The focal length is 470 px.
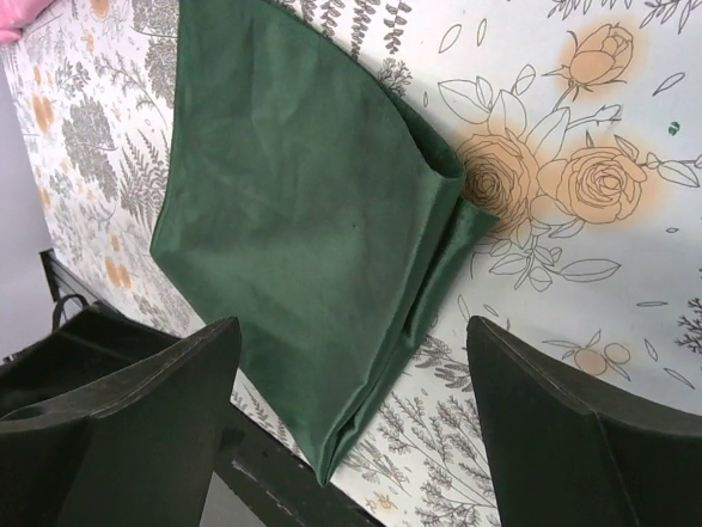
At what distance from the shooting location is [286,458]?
1.242 ft

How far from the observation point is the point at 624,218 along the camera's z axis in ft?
0.50

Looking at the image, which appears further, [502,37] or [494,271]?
[494,271]

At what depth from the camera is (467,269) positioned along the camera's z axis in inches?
7.96

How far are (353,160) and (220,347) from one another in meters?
0.12

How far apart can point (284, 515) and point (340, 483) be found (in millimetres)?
119

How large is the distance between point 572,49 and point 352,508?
1.020 ft

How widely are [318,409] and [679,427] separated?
26.6 centimetres

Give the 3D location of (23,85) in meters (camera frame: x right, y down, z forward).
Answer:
(-0.416, -0.226, 0.596)

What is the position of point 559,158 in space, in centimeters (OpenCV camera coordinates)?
(7.2, -3.7, 16.2)

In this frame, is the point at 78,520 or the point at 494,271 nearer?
the point at 78,520

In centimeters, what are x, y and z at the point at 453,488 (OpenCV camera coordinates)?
(5.5, 12.0, 24.8)

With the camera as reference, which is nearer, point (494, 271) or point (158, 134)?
point (494, 271)

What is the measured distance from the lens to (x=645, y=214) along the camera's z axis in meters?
0.15

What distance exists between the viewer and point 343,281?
0.25 m

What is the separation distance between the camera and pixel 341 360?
28.0 cm

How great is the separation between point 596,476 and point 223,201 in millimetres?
291

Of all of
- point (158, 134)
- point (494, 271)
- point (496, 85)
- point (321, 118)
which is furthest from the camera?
point (158, 134)

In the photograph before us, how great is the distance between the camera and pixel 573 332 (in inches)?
6.93

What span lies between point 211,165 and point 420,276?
0.20 m

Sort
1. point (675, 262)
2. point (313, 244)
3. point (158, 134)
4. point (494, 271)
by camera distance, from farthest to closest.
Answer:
point (158, 134)
point (313, 244)
point (494, 271)
point (675, 262)

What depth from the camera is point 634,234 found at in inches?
5.98

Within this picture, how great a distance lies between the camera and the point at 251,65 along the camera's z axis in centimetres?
26.0
